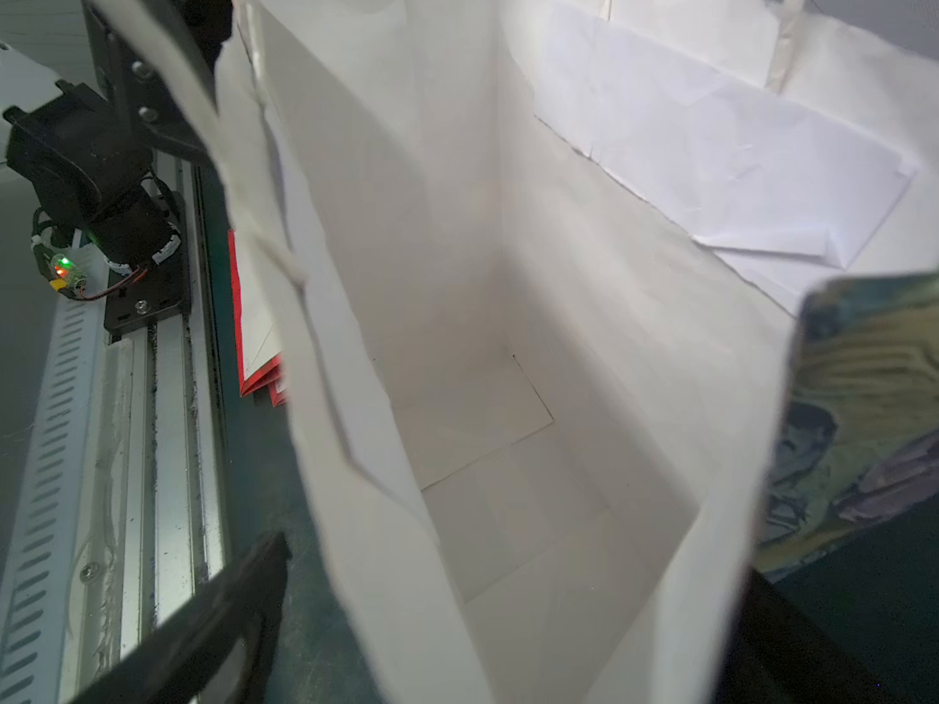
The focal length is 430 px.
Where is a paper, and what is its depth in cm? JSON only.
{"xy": [779, 187], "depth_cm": 12.2}
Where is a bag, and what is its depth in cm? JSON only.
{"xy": [544, 406], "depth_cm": 32.9}
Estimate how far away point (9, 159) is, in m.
0.348
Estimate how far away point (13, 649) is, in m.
0.255
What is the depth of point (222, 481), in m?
0.313
